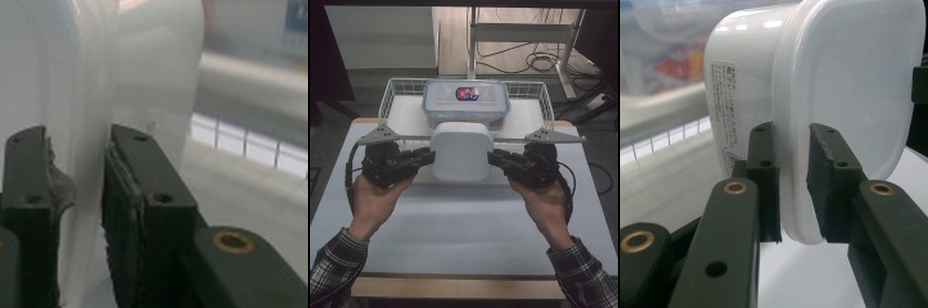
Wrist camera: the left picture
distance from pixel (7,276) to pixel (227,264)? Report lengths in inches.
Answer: roughly 1.2 inches
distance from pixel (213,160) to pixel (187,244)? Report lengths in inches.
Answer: roughly 14.1 inches
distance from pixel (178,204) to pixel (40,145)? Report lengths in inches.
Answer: roughly 1.3 inches
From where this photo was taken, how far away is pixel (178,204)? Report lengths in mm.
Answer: roughly 77 millimeters
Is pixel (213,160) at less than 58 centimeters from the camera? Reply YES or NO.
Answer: YES
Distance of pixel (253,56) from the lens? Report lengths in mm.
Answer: roughly 196 millimeters
